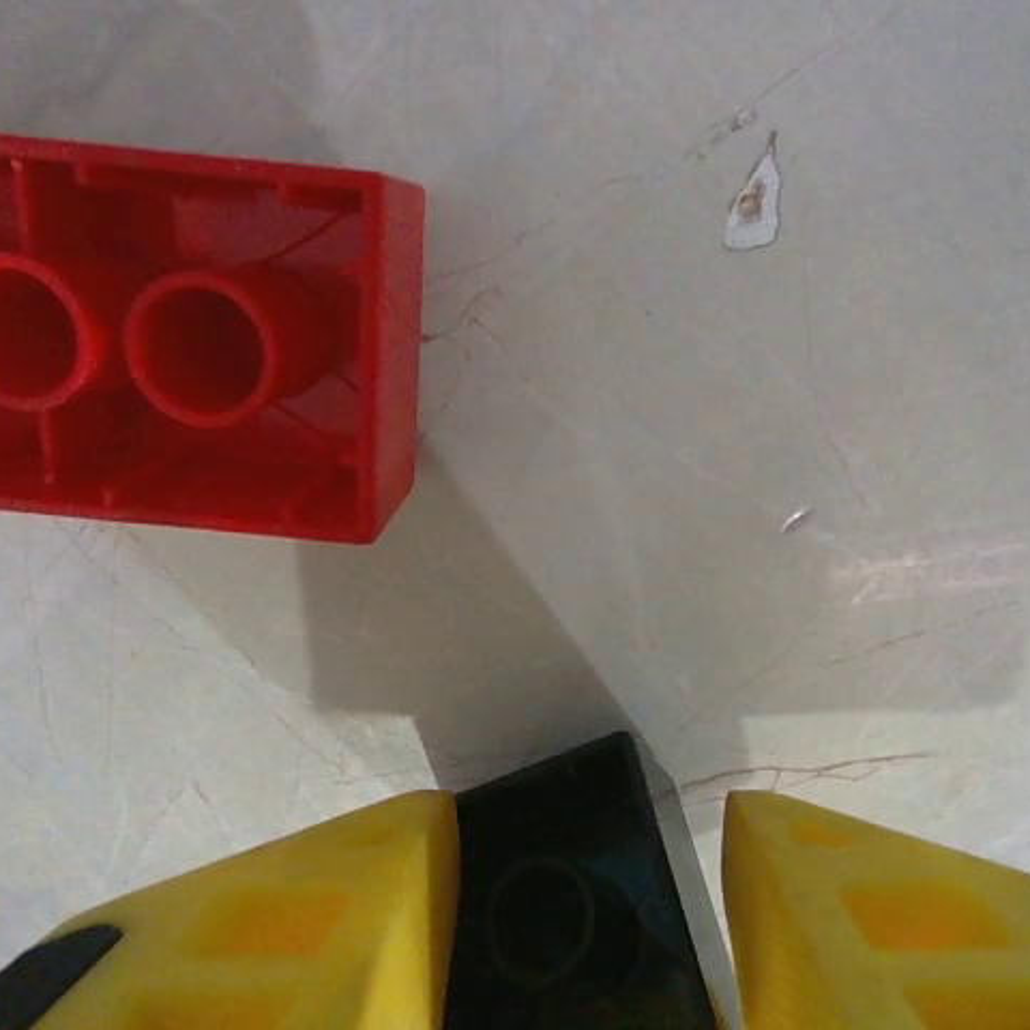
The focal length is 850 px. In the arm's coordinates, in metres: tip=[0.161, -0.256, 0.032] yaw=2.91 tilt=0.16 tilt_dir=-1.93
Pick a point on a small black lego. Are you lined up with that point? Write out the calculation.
Small black lego: pixel (565, 893)
Going straight down, the gripper lands at: (589, 836)
Error right in the picture ≈ -0.002 m
Error up in the picture ≈ 0.001 m
Picture right, in the arm's axes = (cos(yaw), sin(yaw)) = (cos(2.91), sin(2.91)) = (-0.973, 0.230)
Picture up, in the arm's axes = (-sin(yaw), cos(yaw)) = (-0.230, -0.973)
Move = error right * picture right + error up * picture up = -0.002 * (-0.973, 0.230) + 0.001 * (-0.230, -0.973) = (0.002, -0.001) m
Target = tip + move = (0.161, -0.256) + (0.002, -0.001) = (0.163, -0.257) m
Length of the move = sqrt(0.002^2 + (-0.001)^2) = 0.002 m
Lined up (within 0.02 m)? 0.002 < 0.02, so yes
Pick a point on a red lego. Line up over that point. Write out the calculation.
Red lego: pixel (157, 342)
Going straight down, the gripper lands at: (589, 836)
Error right in the picture ≈ -0.037 m
Error up in the picture ≈ 0.054 m
Picture right, in the arm's axes = (cos(yaw), sin(yaw)) = (cos(2.91), sin(2.91)) = (-0.973, 0.230)
Picture up, in the arm's axes = (-sin(yaw), cos(yaw)) = (-0.230, -0.973)
Move = error right * picture right + error up * picture up = -0.037 * (-0.973, 0.230) + 0.054 * (-0.230, -0.973) = (0.024, -0.061) m
Target = tip + move = (0.161, -0.256) + (0.024, -0.061) = (0.185, -0.317) m
Length of the move = sqrt(0.024^2 + (-0.061)^2) = 0.066 m
Lined up before the move (within 0.02 m)? 0.066 >= 0.02, so no
